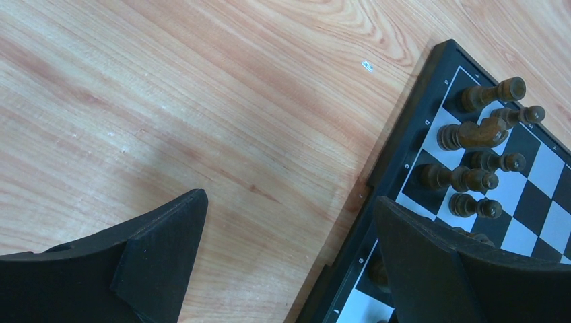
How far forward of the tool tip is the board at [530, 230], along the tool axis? 2.1 centimeters.
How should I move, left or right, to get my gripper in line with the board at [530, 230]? Right.
